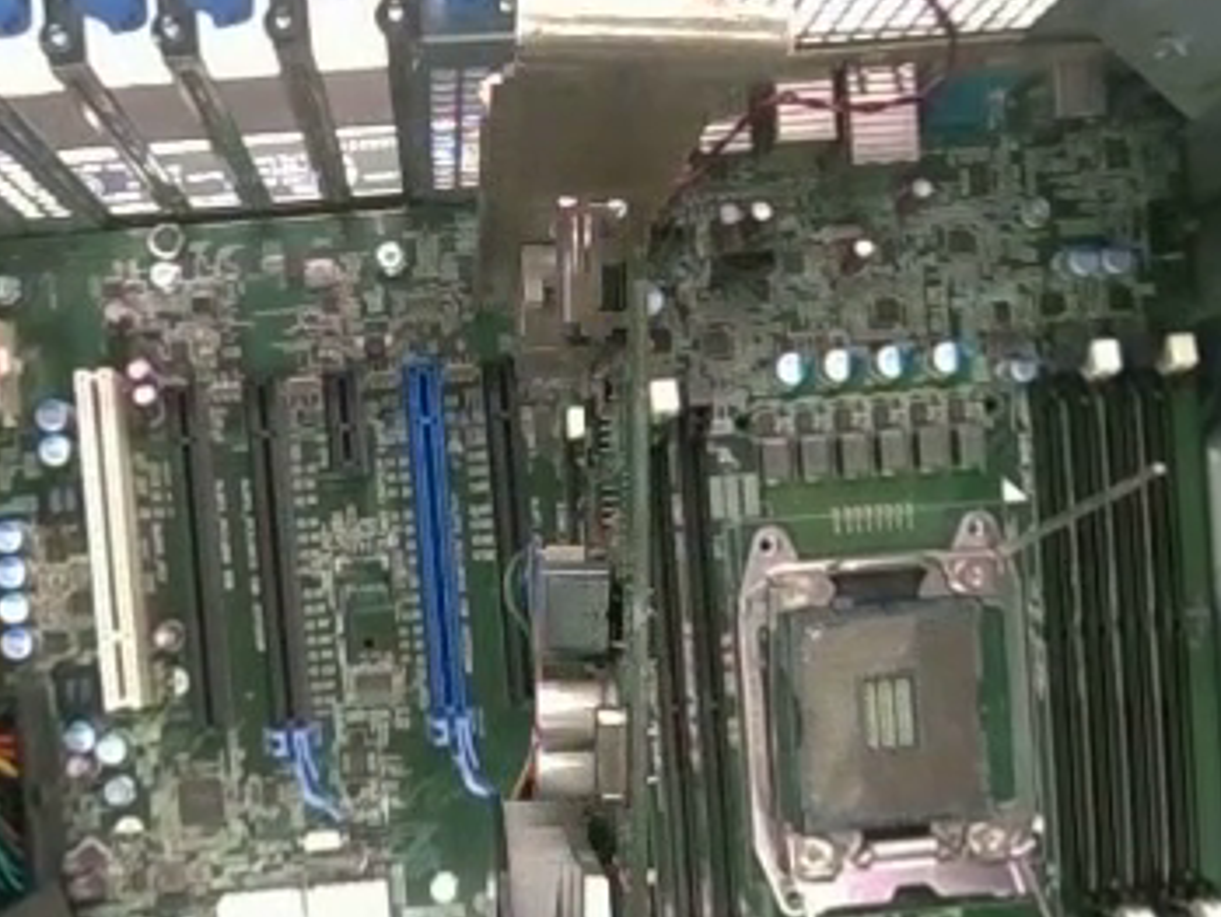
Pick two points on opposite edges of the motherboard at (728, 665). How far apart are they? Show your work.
Real span ≈ 30.5 cm
Opposite edges: (57, 717), (1208, 628)
Apparent span = √((1208 - 57)² + (717 - 628)²) = 1154 px
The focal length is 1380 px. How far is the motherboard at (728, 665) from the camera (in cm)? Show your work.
Depth = focal length · real span / apparent span = 1380 · 30.5 / 1154 = 36.5 cm
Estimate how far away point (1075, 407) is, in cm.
36.2
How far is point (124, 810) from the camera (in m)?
0.360
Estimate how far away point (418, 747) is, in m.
0.362
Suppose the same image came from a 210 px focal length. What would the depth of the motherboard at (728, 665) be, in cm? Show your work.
Depth = focal length · real span / apparent span = 210 · 30.5 / 1154 = 5.6 cm
